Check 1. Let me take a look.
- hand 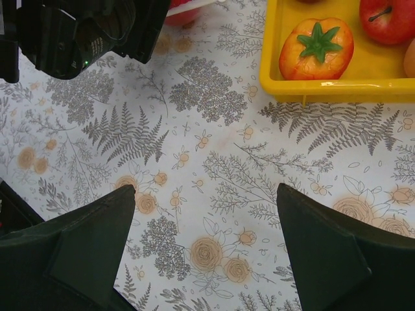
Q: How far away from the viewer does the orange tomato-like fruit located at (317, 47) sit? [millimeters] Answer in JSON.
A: {"value_mm": 264}
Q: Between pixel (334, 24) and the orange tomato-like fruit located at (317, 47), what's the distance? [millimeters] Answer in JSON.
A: {"value_mm": 29}
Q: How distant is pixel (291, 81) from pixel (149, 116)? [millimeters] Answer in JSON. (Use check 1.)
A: {"value_mm": 212}
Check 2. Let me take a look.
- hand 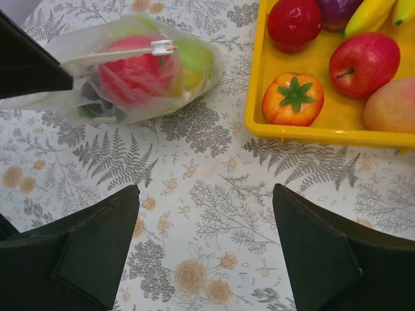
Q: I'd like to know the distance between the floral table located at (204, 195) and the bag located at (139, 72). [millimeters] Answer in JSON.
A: {"value_mm": 189}
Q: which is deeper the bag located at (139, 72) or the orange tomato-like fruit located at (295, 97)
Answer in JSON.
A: {"value": "orange tomato-like fruit"}
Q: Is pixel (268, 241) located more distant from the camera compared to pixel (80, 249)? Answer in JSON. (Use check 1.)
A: {"value": true}
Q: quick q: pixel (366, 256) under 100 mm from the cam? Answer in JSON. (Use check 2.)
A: {"value": true}
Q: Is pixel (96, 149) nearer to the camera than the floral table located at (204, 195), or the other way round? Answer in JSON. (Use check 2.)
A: {"value": "floral table located at (204, 195)"}
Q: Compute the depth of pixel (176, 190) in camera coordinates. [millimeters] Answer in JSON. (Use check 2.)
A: {"value_mm": 374}
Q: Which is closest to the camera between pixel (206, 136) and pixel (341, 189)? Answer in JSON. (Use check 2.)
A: {"value": "pixel (341, 189)"}
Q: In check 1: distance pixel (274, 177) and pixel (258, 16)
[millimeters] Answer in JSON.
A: {"value_mm": 241}
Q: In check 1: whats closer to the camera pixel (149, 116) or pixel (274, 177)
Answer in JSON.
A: {"value": "pixel (274, 177)"}
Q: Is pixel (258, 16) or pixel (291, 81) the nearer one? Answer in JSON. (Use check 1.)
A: {"value": "pixel (291, 81)"}
